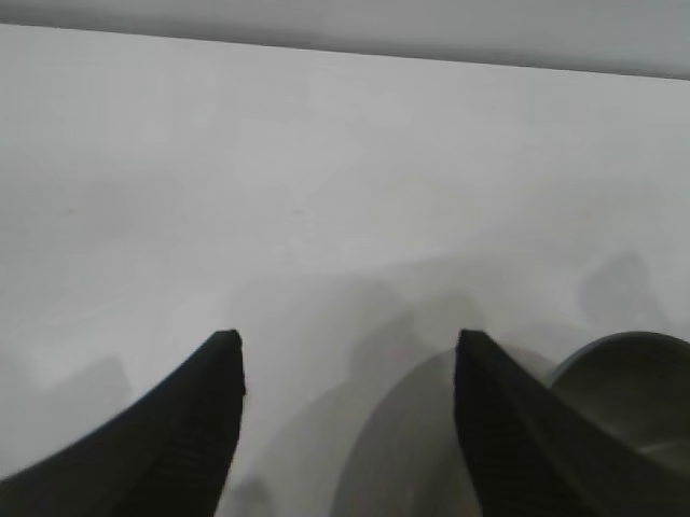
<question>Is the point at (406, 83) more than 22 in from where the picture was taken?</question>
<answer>no</answer>
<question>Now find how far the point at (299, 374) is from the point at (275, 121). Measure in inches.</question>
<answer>6</answer>
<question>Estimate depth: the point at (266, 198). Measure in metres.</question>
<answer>0.30</answer>
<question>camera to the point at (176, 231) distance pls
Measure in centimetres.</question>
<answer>27</answer>
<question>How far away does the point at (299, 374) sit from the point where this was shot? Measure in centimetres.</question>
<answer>27</answer>
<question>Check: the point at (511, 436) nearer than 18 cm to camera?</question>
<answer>yes</answer>
